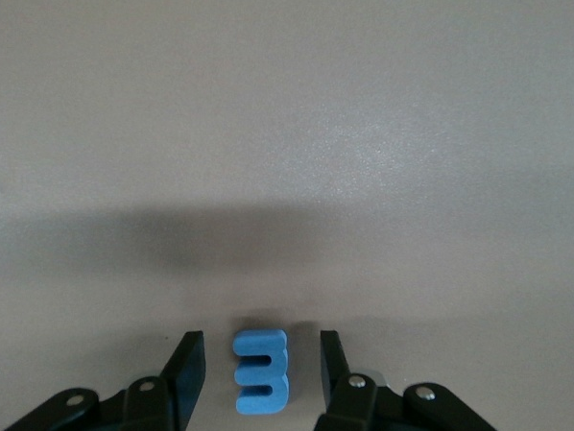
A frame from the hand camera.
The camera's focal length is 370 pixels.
Query: What is the depth value of the spot at pixel <564, 116>?
Result: It's roughly 166 millimeters from the lens.
Query: In this photo, does the spot at pixel <234, 265> lie less than 100 millimeters from the point the shot was taken from?
Result: No.
Query: If I'm looking through this camera, how far away is the spot at pixel <110, 267>?
Result: Looks like 169 millimeters.
Query: I'd like the distance from the camera to the spot at pixel <69, 220>.
Result: Maybe 168 millimeters.
